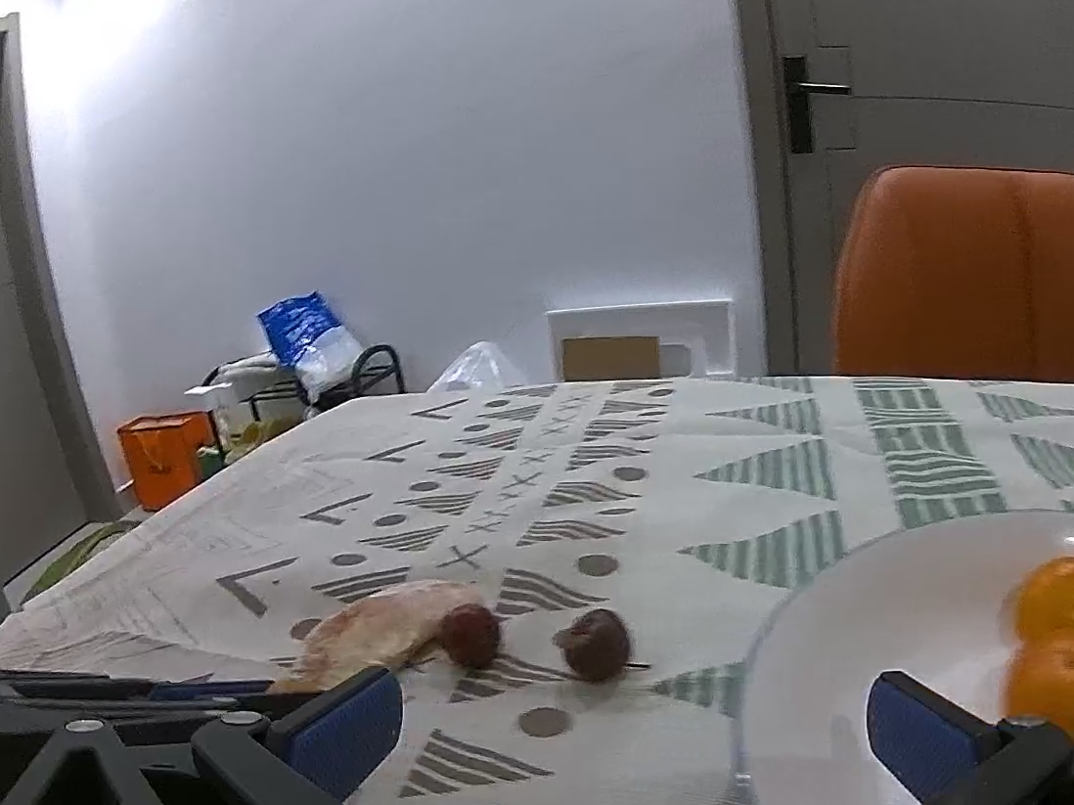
Question: If something is placed just left of the jujubes in the picture, is it on the side of the jujubes that faces the pomelo segment?
Answer: yes

Question: Sweeping a sheet leftward across the whole view, which ends up covered last: the pomelo segment or the jujubes?
Answer: the pomelo segment

Question: If I flick the white plate at x=885, y=618 sideways toward whichever left-or-right border of the image is farthest, does it go right or left?
Answer: left

